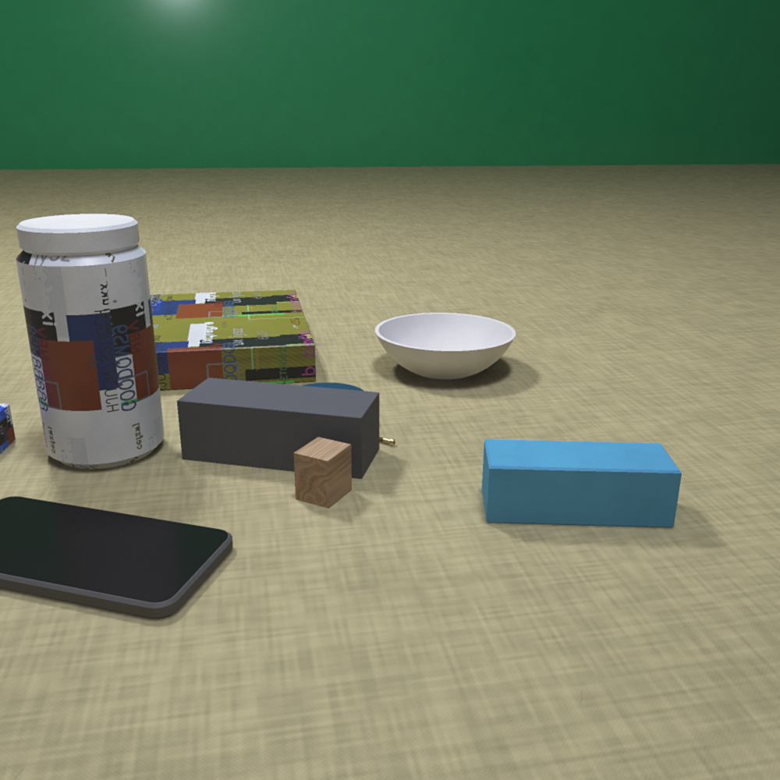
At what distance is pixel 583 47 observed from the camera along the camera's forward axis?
2.916 m

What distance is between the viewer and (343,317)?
2.718 ft

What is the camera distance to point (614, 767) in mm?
265

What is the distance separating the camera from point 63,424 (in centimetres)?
46.5

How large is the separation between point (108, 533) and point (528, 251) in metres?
0.949

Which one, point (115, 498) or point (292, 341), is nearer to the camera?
point (115, 498)

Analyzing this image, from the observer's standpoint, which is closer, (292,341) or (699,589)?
(699,589)

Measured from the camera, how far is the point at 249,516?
426mm

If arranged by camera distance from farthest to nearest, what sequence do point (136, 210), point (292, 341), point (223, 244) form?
point (136, 210) > point (223, 244) > point (292, 341)

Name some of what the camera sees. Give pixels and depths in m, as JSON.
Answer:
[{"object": "bowl", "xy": [446, 338], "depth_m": 0.704}, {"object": "phone", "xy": [105, 556], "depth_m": 0.372}]

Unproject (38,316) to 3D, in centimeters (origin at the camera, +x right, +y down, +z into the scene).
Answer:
(-20.2, -4.2, 44.5)

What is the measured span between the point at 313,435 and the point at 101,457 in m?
0.131

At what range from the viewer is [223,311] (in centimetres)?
72.0

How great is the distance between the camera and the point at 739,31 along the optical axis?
9.873ft

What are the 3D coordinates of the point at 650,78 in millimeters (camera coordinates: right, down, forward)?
(1010, -1210, 3004)

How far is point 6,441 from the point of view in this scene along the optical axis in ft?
1.664

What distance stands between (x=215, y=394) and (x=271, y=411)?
0.154 ft

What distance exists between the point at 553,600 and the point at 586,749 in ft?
0.288
